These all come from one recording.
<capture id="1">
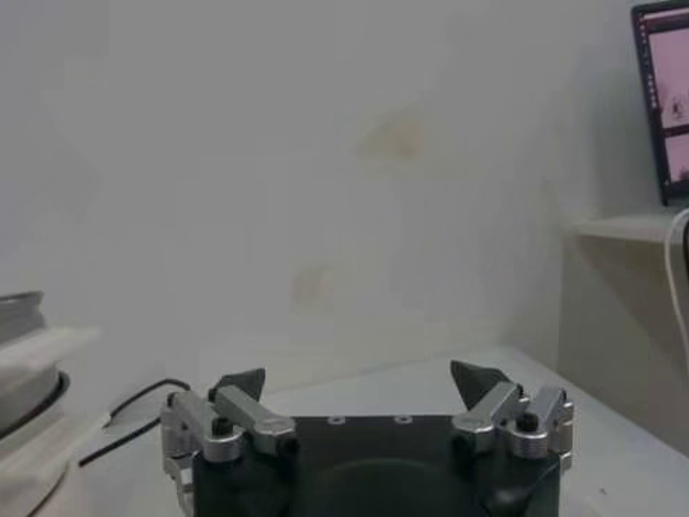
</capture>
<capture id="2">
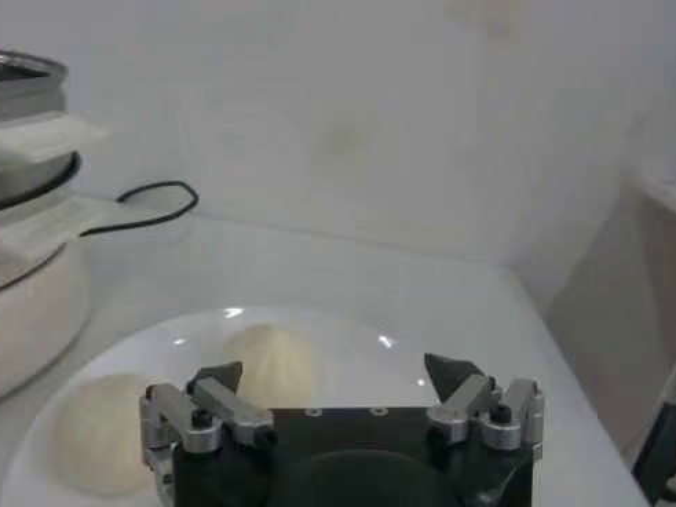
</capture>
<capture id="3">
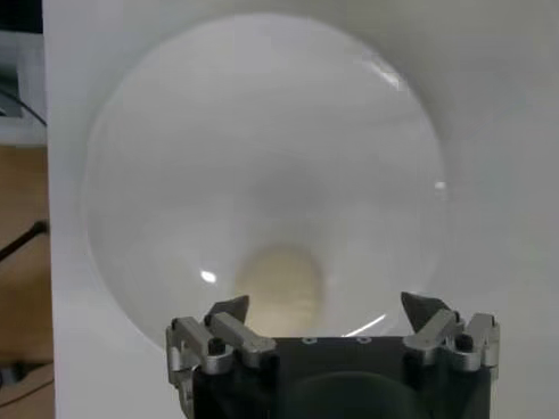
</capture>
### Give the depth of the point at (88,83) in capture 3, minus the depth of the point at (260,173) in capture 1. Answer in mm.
-295 millimetres

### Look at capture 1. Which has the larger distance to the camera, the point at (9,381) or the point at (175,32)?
The point at (175,32)

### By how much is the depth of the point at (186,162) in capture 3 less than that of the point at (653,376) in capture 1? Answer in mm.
407 millimetres

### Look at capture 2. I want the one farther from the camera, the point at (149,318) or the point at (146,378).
The point at (149,318)

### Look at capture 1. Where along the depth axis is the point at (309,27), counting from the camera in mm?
618 millimetres

